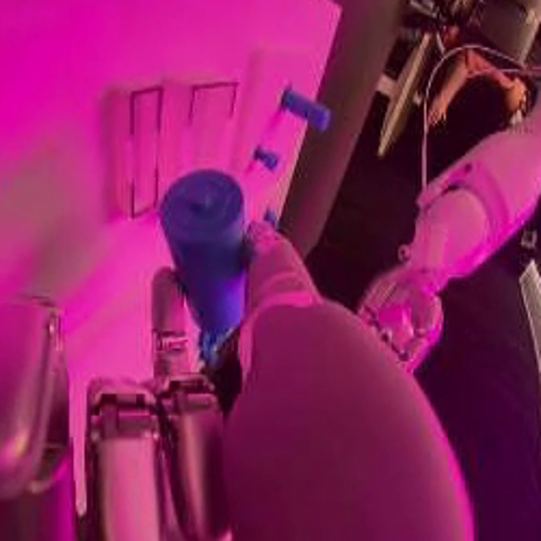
**Question:** Please tell me whether the point at x=5, y=230 or the point at x=236, y=113 is farther from the camera.
[a] the point at x=236, y=113
[b] the point at x=5, y=230
**Answer:** [a]

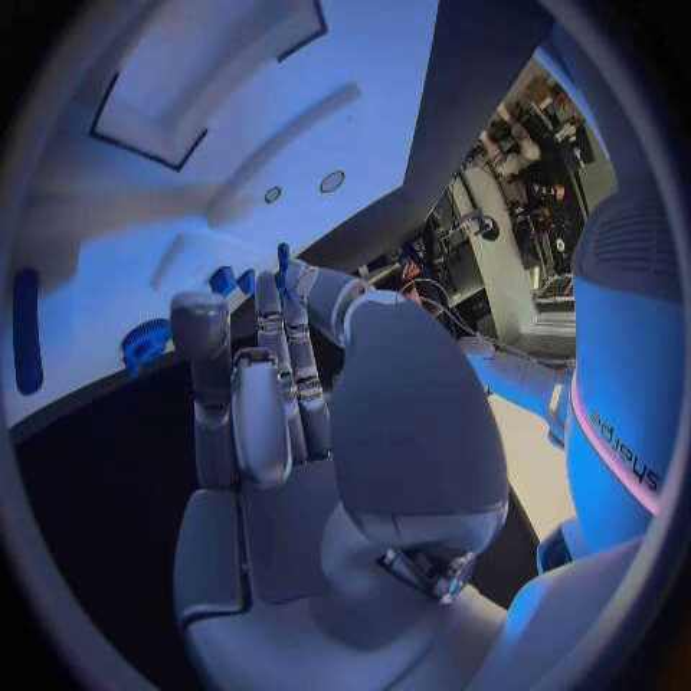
**Question:** Please tell me whether the point at x=209, y=242 or the point at x=395, y=174 is farther from the camera.
[a] the point at x=209, y=242
[b] the point at x=395, y=174
**Answer:** [b]

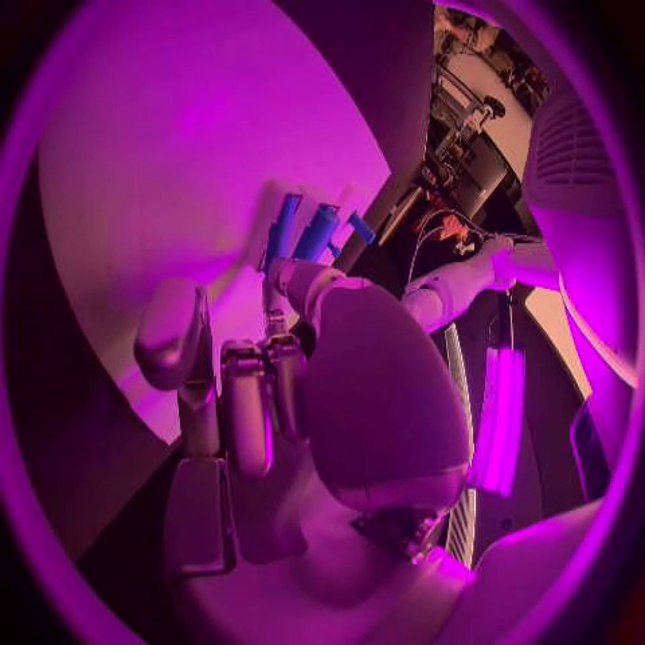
**Question:** Please tell me whether the point at x=227, y=182 or the blocks seen at x=301, y=233 is farther from the camera.
[a] the blocks seen at x=301, y=233
[b] the point at x=227, y=182
**Answer:** [a]

